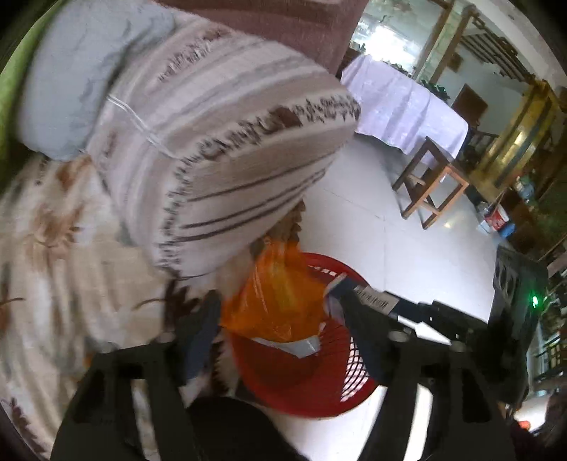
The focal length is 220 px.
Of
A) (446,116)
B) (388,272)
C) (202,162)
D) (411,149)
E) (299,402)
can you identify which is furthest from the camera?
(411,149)

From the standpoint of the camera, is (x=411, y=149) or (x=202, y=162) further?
(x=411, y=149)

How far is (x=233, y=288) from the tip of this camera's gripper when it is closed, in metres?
0.134

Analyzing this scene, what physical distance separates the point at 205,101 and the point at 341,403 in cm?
36.1

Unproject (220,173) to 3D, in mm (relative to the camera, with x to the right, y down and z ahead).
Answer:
(-48, -50, 163)

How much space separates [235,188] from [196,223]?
0.043m

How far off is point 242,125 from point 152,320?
21.3 centimetres

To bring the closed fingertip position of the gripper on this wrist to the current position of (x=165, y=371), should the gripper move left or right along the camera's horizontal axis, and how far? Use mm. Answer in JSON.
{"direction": "left", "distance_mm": 38}

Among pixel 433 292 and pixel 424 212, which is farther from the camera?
pixel 424 212

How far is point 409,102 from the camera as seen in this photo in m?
1.062

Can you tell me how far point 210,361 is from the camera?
208mm

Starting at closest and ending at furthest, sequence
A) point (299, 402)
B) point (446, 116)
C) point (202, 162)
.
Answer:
point (202, 162)
point (299, 402)
point (446, 116)

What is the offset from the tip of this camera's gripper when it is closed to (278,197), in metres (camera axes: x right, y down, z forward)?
(-0.003, -0.071, 0.075)

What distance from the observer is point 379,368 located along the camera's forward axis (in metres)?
0.061

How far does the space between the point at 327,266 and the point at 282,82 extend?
238mm

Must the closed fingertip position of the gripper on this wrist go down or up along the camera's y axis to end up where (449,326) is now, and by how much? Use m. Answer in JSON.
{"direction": "down", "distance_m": 0.050}

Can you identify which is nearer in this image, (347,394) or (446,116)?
(347,394)

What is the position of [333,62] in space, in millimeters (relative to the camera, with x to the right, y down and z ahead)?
(101, -341, 318)

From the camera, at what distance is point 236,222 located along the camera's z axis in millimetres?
185

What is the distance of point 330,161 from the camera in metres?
0.246

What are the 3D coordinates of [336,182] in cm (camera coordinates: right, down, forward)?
(31.5, -31.5, 121.5)

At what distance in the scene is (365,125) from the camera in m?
1.328

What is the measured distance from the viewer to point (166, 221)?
164mm

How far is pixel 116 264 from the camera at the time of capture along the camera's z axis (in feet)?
0.661

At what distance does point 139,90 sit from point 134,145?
0.178 meters

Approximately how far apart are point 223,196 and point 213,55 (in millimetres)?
238

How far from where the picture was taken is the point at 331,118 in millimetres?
206
